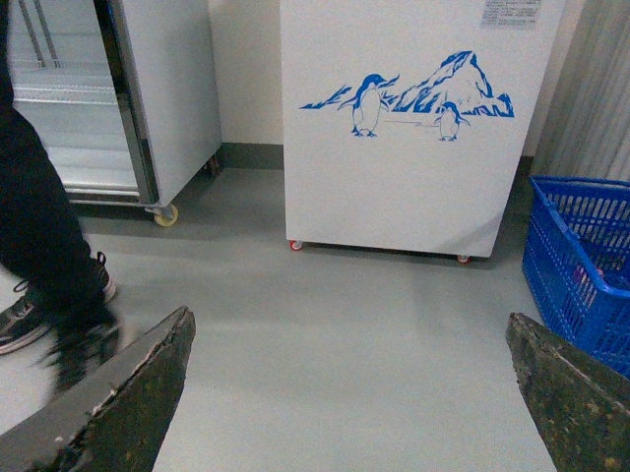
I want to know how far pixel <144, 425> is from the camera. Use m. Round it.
approximately 0.08 meters
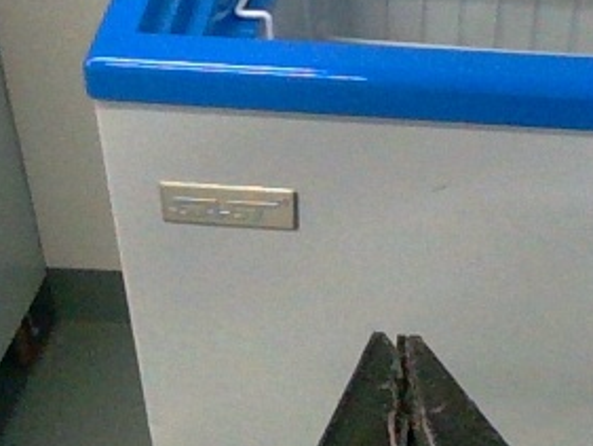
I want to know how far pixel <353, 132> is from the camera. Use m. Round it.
approximately 0.39 meters
